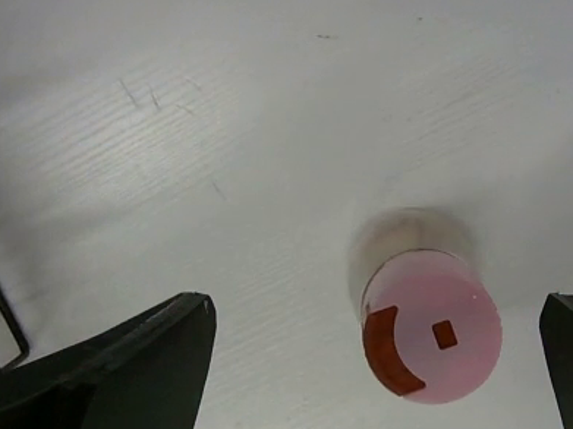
need to line the fingers up with the pink cap at pixel (431, 338), which way, left or right? Answer "skip" if you can't see it. -> Right.
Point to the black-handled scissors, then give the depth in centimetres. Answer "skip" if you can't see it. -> skip
